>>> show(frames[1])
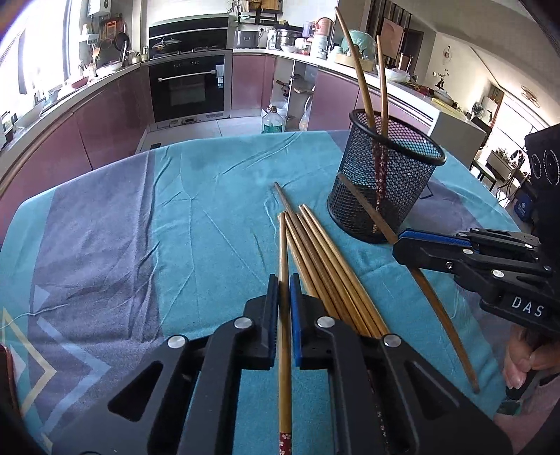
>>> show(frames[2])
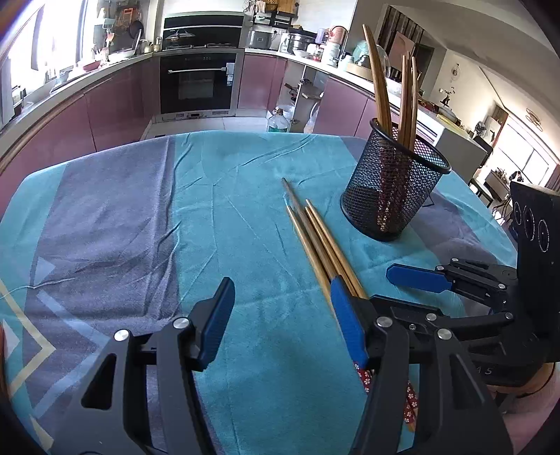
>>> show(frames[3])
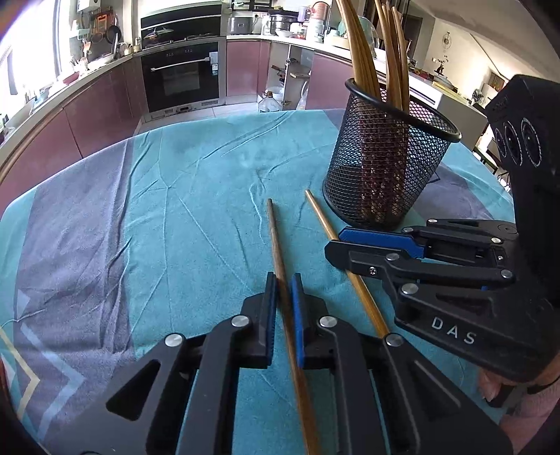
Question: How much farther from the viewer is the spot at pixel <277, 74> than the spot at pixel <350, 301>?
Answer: 1365 mm

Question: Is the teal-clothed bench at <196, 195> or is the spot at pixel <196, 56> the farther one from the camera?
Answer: the spot at pixel <196, 56>

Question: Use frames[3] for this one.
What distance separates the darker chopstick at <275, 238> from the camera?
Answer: 131 mm

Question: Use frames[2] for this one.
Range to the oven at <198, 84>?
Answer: 1609 mm

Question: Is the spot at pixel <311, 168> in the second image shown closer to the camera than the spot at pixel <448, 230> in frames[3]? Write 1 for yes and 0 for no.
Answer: 0

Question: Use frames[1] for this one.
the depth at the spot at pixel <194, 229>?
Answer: 158 mm

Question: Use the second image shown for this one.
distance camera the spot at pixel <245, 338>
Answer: 109 mm

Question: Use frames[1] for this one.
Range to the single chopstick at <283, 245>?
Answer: 149 mm

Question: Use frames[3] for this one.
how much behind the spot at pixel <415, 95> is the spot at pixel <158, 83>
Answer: 930 mm

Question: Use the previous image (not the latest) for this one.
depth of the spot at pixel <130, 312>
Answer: 100 mm

